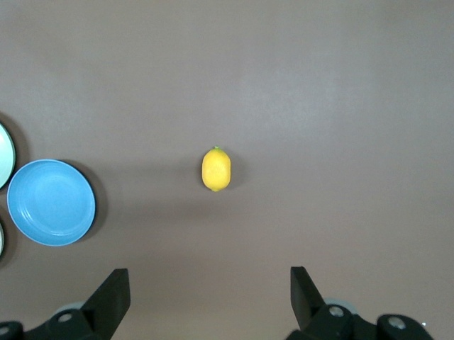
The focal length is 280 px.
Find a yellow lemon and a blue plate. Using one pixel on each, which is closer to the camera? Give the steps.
Yellow lemon: at (216, 170), depth ≈ 54.3 cm
Blue plate: at (51, 202), depth ≈ 61.9 cm
Comparison: 54.3 < 61.9
Answer: yellow lemon
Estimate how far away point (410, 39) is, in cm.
55.0
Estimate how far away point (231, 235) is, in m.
0.623
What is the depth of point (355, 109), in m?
0.573
